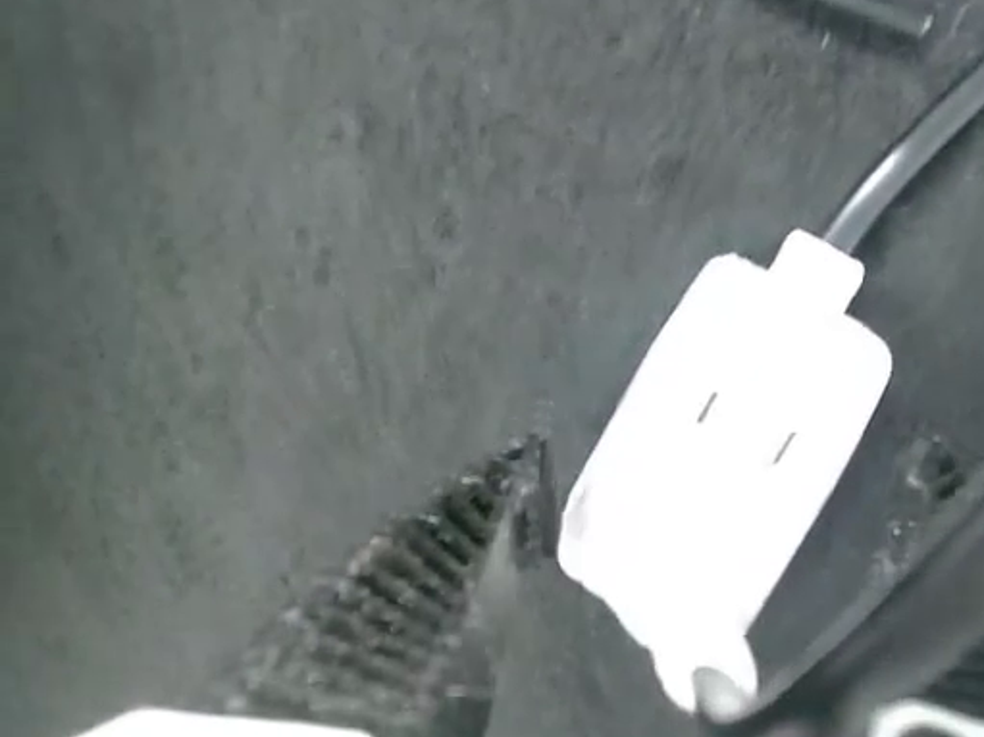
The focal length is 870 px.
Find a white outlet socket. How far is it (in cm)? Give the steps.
Location: (742, 445)
Edge pixels: (641, 643), (813, 237)
Apparent size = √((813 − 641)² + (643 − 237)²) = 441 px
Physical size ≈ 6.1 cm
Depth = focal length × physical size ÷ apparent size = 870 × 6.1 ÷ 441 = 12.0 cm
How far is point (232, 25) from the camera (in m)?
0.132
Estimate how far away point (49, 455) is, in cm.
14.8
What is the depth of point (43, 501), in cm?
15.0
